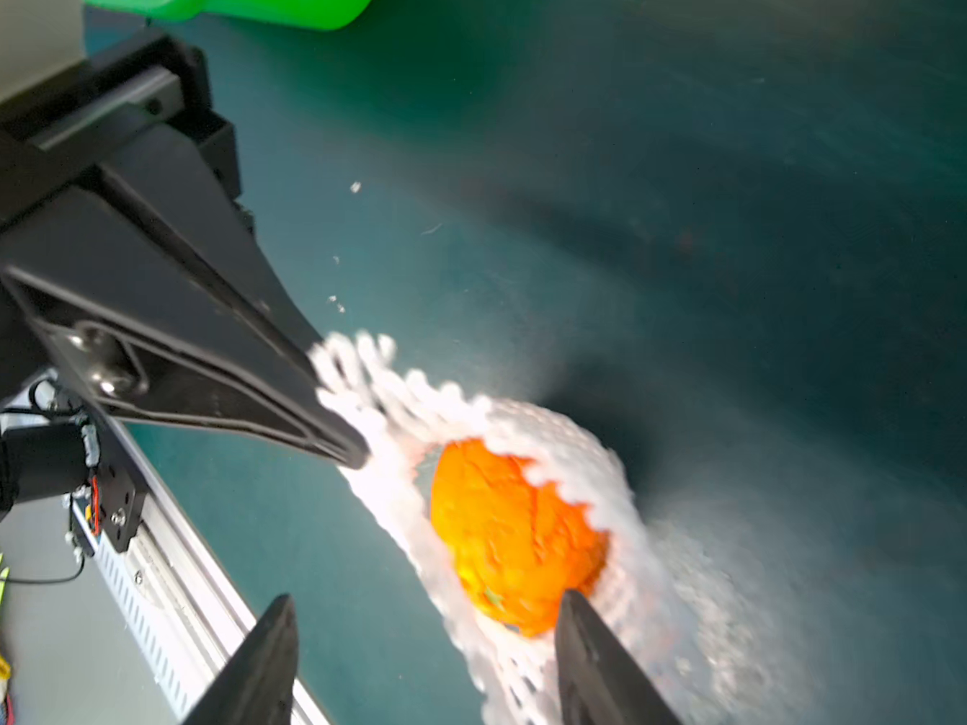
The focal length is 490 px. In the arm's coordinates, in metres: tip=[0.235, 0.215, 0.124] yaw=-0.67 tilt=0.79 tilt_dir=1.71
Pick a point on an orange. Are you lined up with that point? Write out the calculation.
Orange: pixel (527, 548)
Spot straight below the gripper: (513, 565)
Offset right in the image ≈ 0.003 m
Offset up in the image ≈ 0.004 m
Image right, in the arm's axes = (cos(yaw), sin(yaw)) = (cos(-0.67), sin(-0.67)) = (0.784, -0.621)
Image up, in the arm's axes = (-sin(yaw), cos(yaw)) = (0.621, 0.784)
Move = offset right * image right + offset up * image up = 0.003 * (0.784, -0.621) + 0.004 * (0.621, 0.784) = (0.005, 0.001) m
Goal = tip + move = (0.235, 0.215) + (0.005, 0.001) = (0.240, 0.216) m
Length of the move = sqrt(0.005^2 + 0.001^2) = 0.005 m
Lined up (within 0.02 m)? 0.005 < 0.02, so yes
